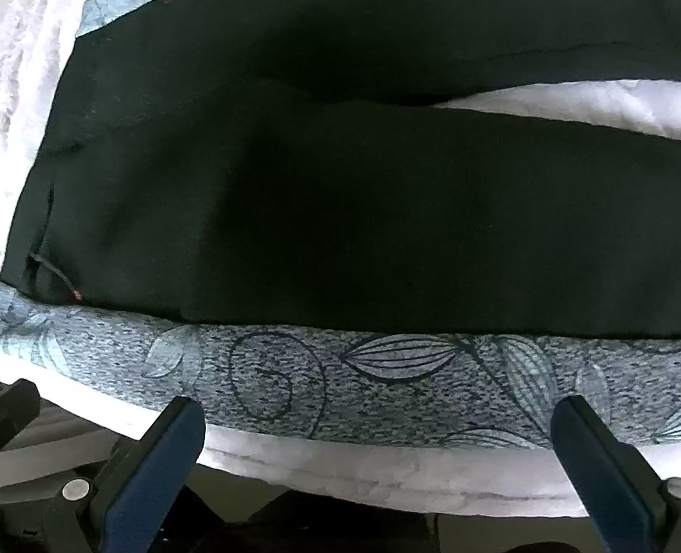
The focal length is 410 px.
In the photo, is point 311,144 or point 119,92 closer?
point 311,144

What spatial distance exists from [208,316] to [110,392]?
0.295ft

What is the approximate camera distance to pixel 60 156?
0.274 m

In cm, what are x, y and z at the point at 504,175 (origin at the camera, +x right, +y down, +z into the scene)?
(7.1, -4.5, 16.8)

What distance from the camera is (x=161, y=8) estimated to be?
282 mm

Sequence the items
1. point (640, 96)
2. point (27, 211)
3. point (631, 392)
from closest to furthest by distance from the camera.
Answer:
point (631, 392) → point (640, 96) → point (27, 211)

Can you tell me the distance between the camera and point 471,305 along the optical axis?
0.536 ft

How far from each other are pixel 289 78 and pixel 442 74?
0.093m

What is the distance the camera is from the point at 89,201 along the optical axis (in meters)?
0.252

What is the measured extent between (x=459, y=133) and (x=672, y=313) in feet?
0.431

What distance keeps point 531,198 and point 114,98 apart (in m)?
0.310

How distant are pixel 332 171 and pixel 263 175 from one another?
0.035 metres

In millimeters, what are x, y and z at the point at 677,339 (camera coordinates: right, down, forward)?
(153, 29, 141)

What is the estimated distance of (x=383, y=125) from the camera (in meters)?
0.181

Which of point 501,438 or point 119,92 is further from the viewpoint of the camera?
point 119,92

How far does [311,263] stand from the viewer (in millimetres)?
183

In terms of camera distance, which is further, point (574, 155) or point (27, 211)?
point (27, 211)

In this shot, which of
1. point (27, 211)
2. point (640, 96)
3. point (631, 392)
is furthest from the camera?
point (27, 211)

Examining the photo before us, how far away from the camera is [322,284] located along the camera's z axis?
0.594 feet

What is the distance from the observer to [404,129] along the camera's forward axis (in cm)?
17.9

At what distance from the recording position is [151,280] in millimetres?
215

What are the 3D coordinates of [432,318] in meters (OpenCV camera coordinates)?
(0.038, 0.017, 0.166)

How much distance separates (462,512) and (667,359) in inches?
4.90
